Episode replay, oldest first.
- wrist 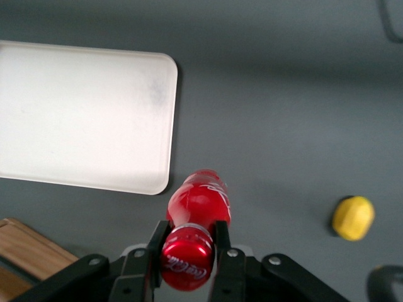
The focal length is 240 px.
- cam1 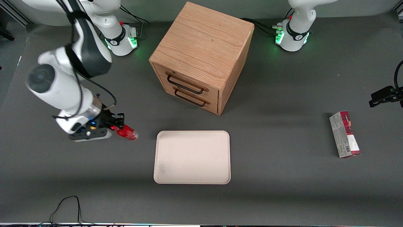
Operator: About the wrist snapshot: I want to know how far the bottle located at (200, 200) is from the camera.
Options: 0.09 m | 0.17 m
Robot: 0.17 m
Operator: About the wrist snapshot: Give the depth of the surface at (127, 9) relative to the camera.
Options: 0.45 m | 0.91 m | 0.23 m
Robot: 0.45 m
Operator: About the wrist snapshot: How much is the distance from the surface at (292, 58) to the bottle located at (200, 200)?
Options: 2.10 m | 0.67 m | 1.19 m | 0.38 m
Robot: 0.38 m
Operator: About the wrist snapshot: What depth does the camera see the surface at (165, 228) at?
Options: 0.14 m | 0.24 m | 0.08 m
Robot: 0.14 m
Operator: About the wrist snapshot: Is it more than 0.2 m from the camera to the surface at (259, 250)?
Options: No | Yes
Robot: Yes
